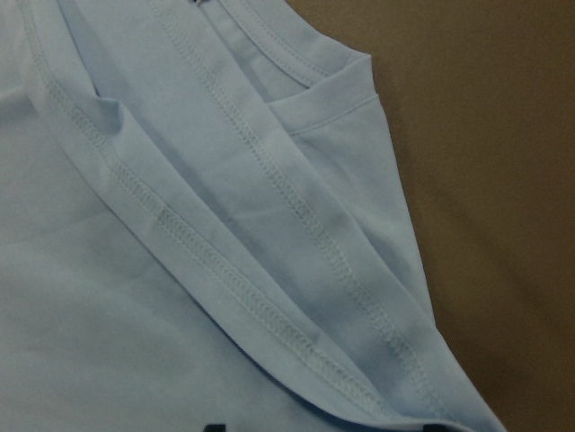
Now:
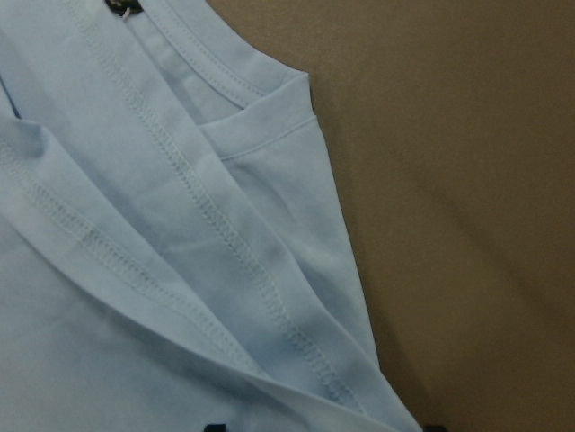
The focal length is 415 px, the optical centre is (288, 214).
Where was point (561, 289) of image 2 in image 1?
out of view
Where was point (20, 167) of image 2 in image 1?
[101, 140]
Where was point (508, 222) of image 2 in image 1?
[560, 195]
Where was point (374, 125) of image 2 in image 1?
[432, 104]
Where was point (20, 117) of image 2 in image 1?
[99, 95]
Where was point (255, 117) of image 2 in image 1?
[320, 95]
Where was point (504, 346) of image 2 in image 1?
[554, 309]
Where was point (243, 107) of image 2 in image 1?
[308, 86]
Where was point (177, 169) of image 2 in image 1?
[247, 143]
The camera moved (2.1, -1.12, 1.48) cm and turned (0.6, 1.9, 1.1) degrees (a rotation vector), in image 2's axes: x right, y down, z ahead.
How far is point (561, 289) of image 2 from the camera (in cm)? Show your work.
Same point in image 1: out of view, so can't triangulate
Estimated depth ≈ 15.2 cm
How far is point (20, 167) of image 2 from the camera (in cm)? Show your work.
Same point in image 1: (101, 140)
Lens distortion: small
With the camera's turn undone = (101, 140) rotated by (-0.6, -1.9, -1.1) degrees = (83, 147)
Shift in x = 83 - 20 = 63 px
Pixels from centre = 83 - 288 = -205 px
Depth = (focal length × move right - pixels from centre × move ahead) / shift = (415 × 2.1 - (-205) × 1.48) / 63 = (871.5 - (-303.4)) / 63 = 1174.9 / 63 = 18.6 cm
